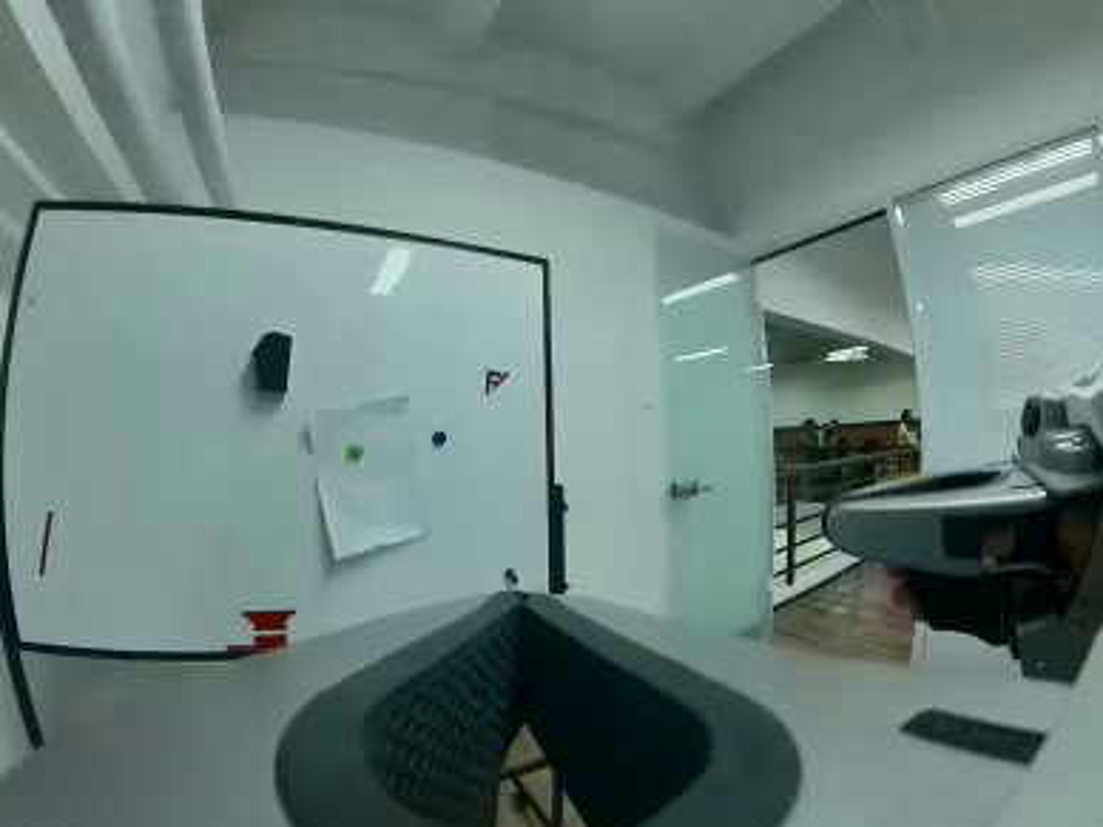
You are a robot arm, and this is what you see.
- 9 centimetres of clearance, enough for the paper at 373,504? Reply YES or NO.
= NO
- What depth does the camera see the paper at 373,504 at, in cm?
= 83.9
